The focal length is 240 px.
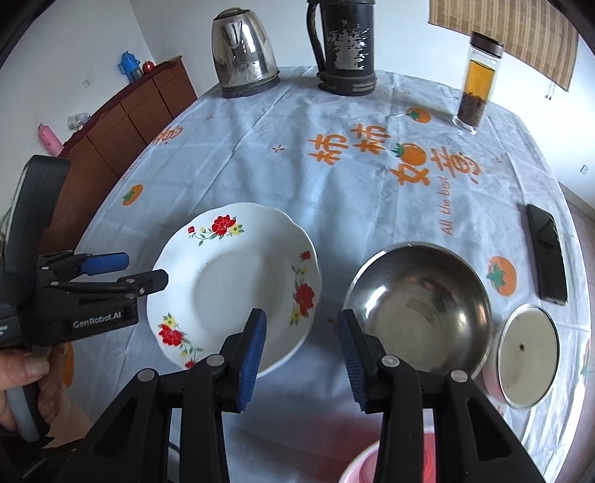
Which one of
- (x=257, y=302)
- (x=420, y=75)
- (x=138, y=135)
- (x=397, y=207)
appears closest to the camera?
(x=257, y=302)

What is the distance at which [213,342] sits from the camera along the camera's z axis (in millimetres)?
202

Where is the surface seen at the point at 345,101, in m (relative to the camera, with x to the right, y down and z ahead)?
(0.099, -0.293, 0.427)

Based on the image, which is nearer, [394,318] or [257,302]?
[394,318]

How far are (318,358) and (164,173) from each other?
406 millimetres

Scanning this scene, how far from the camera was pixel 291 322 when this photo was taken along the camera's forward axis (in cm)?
18.7

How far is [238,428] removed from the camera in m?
0.170

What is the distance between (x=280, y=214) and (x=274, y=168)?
0.132 metres

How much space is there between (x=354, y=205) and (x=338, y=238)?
0.051m

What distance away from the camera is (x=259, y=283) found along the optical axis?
0.229 meters

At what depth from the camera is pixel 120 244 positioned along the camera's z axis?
31.2 centimetres

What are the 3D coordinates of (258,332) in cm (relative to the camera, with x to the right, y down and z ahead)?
(-1.8, 4.1, 10.0)

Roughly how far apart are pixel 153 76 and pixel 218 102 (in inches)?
72.28

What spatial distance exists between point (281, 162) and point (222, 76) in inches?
15.00

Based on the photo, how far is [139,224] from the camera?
0.327 metres

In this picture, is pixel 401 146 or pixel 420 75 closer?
pixel 401 146

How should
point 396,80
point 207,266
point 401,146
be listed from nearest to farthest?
1. point 207,266
2. point 401,146
3. point 396,80

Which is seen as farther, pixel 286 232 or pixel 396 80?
pixel 396 80

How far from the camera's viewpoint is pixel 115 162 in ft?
4.782

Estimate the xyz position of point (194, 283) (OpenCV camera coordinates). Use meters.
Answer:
(-0.114, 0.045, 0.242)

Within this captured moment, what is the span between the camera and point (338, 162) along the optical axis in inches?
12.85

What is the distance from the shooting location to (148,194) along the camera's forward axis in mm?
363

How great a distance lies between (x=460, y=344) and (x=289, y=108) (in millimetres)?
484
